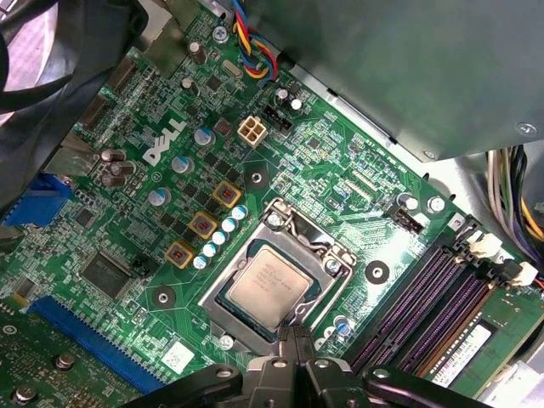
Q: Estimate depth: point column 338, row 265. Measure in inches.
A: The camera is 6.4 inches from point column 338, row 265.
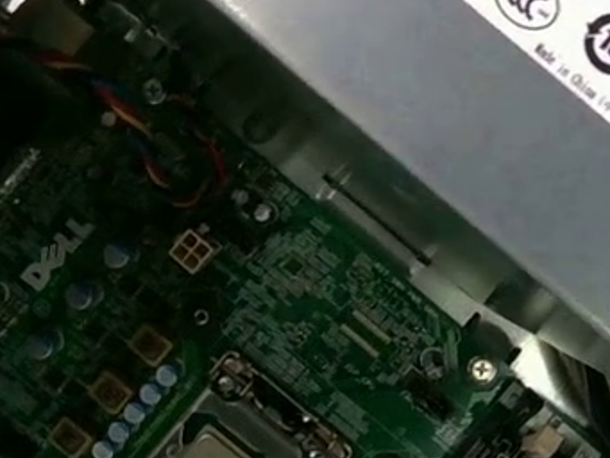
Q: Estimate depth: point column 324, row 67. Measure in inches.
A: The camera is 3.1 inches from point column 324, row 67.
